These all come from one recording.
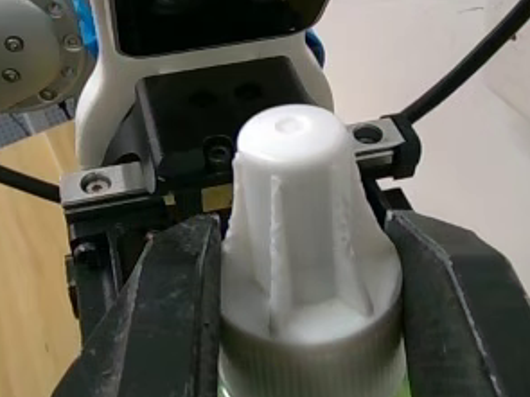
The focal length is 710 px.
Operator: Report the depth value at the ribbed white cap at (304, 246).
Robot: about 3.3 inches
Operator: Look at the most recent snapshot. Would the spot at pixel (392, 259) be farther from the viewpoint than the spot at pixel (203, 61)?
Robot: no
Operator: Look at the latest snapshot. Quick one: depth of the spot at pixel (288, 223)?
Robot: about 3.3 inches
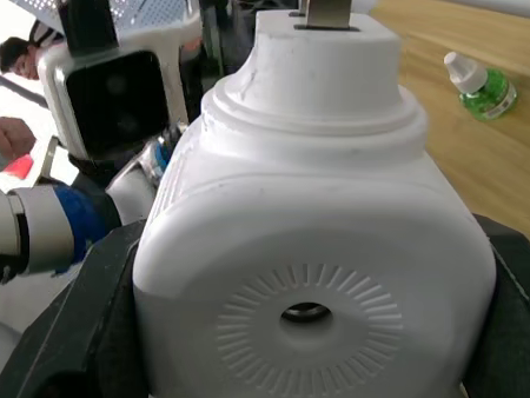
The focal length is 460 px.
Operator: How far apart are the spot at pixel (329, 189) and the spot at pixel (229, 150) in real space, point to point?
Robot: about 0.7 inches
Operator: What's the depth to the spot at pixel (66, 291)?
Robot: about 2.7 inches
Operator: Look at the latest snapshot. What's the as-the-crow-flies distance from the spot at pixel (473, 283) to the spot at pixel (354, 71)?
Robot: about 1.4 inches
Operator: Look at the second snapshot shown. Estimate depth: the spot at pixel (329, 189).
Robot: about 2.5 inches
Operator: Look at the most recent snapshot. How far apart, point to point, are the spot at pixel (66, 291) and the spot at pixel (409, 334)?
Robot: about 2.1 inches
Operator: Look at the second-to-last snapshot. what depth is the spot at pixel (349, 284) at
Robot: about 3.4 inches
